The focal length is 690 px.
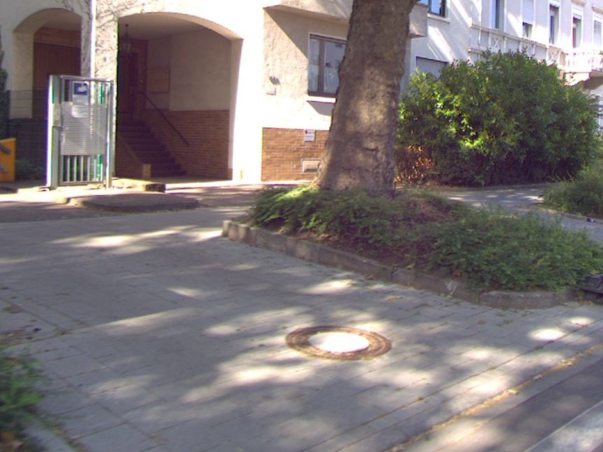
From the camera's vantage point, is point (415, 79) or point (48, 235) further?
point (415, 79)

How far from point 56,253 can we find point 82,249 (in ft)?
1.04

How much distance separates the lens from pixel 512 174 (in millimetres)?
20214

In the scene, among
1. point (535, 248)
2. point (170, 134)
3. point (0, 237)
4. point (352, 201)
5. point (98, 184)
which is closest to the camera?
point (535, 248)

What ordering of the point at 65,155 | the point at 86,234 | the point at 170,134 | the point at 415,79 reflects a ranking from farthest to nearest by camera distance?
the point at 170,134 → the point at 415,79 → the point at 65,155 → the point at 86,234

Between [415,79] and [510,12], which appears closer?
[415,79]

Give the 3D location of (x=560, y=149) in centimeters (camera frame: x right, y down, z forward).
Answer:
(798, -226, 2095)

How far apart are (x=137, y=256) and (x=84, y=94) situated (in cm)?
710

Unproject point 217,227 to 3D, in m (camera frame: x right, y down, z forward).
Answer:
(-1.16, 0.01, 9.73)

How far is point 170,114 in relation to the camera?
2086cm

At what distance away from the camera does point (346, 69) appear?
835 centimetres

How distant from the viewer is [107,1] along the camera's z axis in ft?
49.7

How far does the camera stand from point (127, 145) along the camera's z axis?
19.8 m

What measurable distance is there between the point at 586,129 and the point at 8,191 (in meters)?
17.2

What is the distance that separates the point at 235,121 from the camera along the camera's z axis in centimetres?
1837

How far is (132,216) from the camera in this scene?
10.6m

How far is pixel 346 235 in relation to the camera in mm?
7954

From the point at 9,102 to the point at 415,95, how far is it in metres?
11.1

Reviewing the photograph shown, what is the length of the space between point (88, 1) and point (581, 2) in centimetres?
2550

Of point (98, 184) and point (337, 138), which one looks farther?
point (98, 184)

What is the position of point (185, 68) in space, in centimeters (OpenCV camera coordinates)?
(-344, -446, 2020)

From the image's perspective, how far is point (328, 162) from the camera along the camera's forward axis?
28.0 feet

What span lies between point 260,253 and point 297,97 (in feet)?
37.1
